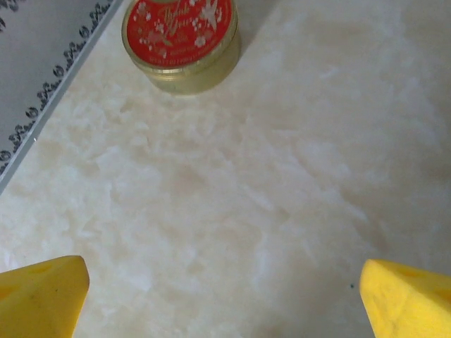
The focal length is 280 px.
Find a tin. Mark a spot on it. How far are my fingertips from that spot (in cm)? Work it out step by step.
Where the fingertips would meet: pixel (223, 272), depth ≈ 9.4 cm
Tin: pixel (184, 42), depth ≈ 21.8 cm
Ahead = object depth − fingertip depth = 21.8 − 9.4 = 12.4 cm
Right of the fingertips ≈ -3.0 cm
Down from the fingertips ≈ -13.6 cm
Total distance = √(ahead² + right² + down²) = √(12.4² + (-3.0)² + (-13.6)²) = 18.6 cm
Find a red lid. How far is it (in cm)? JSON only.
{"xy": [171, 34], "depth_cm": 22.2}
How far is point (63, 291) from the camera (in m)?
0.08
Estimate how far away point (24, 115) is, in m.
0.32
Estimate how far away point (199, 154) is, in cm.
23.5
